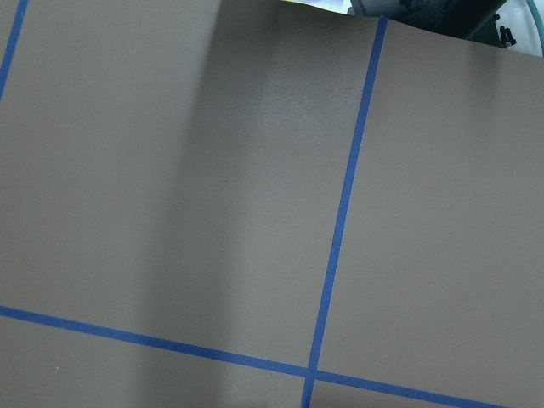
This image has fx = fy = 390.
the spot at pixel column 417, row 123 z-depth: 0.445 m
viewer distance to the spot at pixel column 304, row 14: 0.449 m
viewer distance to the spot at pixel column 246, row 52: 0.444 m
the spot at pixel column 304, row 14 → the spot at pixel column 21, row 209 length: 0.381 m
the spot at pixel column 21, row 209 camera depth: 0.424 m
